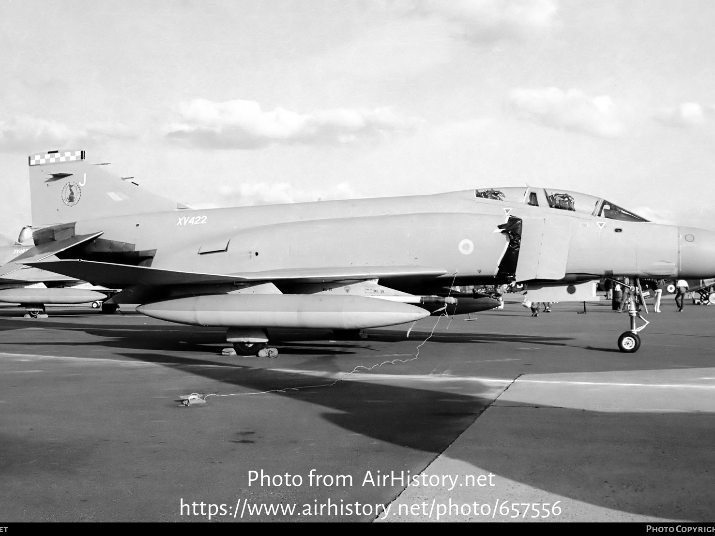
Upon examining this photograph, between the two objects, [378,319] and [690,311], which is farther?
[690,311]

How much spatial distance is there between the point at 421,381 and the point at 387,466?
3.76m

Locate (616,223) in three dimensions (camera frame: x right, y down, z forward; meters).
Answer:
(4.55, -0.78, 11.26)

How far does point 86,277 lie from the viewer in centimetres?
1272

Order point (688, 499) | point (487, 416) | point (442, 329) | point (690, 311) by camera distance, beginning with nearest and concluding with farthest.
point (688, 499) < point (487, 416) < point (442, 329) < point (690, 311)

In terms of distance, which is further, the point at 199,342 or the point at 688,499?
the point at 199,342

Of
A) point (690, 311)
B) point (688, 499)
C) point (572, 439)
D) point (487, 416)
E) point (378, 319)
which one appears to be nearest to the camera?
point (688, 499)

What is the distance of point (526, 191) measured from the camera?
1204 cm

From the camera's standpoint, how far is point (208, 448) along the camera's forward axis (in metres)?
4.98

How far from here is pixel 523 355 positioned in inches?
420

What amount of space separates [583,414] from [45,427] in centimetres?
483

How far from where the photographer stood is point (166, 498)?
3.81 m

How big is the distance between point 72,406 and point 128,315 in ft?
73.1

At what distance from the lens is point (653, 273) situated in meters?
10.9

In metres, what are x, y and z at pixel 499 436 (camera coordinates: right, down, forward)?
(1.11, 1.32, 5.04)

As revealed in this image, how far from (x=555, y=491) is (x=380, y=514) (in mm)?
1064

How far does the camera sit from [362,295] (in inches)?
449

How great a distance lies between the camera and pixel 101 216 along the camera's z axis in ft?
50.4

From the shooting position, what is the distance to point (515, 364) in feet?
31.6

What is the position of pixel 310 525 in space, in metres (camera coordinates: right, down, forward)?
(-0.24, 1.33, 3.35)

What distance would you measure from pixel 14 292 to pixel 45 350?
14037 mm

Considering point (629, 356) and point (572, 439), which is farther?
point (629, 356)

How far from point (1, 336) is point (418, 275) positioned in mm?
11650
